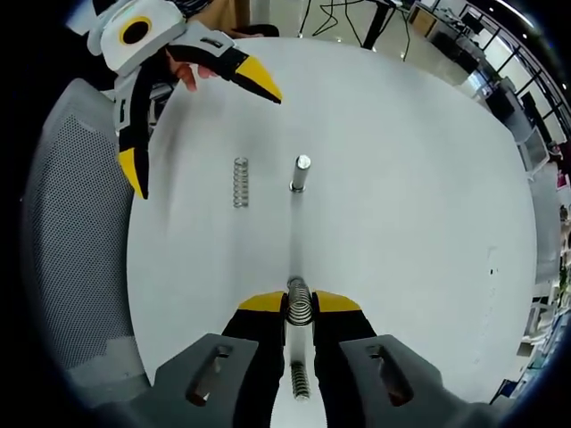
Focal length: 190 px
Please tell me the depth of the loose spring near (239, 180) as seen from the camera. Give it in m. 0.193 meters
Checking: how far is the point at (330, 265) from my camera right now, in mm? 178 millimeters
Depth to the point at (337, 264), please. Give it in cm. 17.9 centimeters
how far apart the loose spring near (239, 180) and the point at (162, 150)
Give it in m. 0.129 meters
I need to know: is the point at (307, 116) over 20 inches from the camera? nope
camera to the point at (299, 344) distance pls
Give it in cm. 15.6 centimeters
